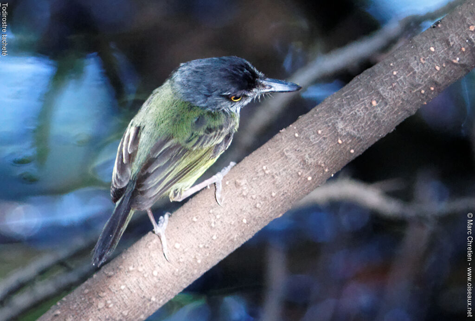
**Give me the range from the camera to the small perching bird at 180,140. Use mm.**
145 millimeters

